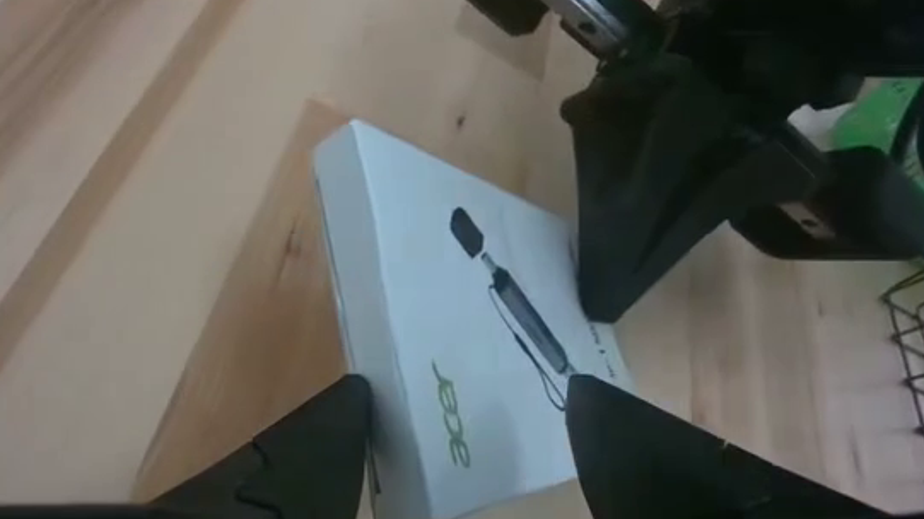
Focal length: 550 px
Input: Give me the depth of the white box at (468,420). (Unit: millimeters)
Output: As far as I can tell, the white box at (468,420) is 113 mm from the camera.
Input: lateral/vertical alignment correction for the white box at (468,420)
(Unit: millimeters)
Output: For a straight-on approach to the white box at (468,420), shift the end effector 0 mm left and 8 mm down.
